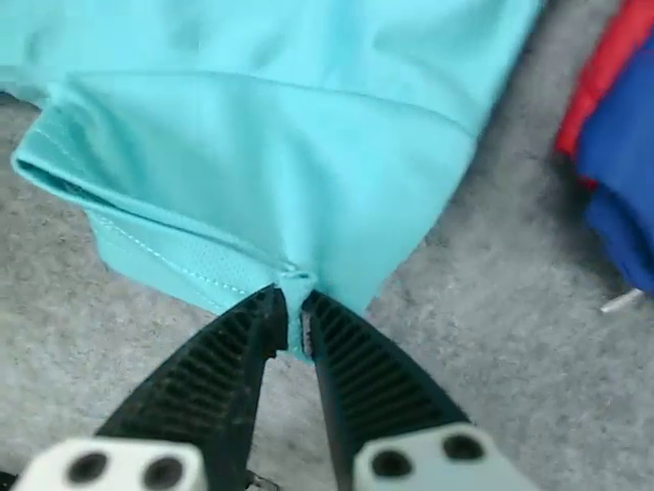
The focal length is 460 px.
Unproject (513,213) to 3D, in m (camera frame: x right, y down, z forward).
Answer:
(0.079, -0.010, 0.192)

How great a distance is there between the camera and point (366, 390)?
0.10m

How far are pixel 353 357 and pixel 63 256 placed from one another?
15.4cm

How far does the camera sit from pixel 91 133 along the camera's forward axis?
0.16m

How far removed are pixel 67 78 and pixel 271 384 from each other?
0.15 meters

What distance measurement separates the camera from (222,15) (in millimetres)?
160

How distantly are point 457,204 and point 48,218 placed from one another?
170 mm

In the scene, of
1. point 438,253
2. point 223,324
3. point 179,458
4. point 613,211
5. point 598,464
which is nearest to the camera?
point 179,458

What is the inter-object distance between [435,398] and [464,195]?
116 mm

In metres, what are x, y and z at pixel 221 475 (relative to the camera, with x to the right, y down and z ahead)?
(-0.017, 0.041, 0.081)

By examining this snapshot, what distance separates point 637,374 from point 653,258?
0.307 feet

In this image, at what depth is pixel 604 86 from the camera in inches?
6.15

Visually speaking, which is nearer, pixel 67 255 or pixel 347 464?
pixel 347 464

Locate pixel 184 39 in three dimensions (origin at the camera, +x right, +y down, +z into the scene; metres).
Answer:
(-0.048, -0.069, 0.163)

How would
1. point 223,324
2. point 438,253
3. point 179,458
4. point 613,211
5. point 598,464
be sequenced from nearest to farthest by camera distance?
point 179,458 < point 223,324 < point 613,211 < point 438,253 < point 598,464

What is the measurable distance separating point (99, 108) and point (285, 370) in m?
0.14

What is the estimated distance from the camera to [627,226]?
0.508 ft

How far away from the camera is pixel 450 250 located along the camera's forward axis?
0.648 feet

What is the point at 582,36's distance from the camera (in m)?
0.17

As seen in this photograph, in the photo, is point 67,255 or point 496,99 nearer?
point 496,99

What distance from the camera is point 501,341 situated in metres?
0.21

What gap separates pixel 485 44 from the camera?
158 millimetres

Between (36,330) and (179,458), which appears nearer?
(179,458)
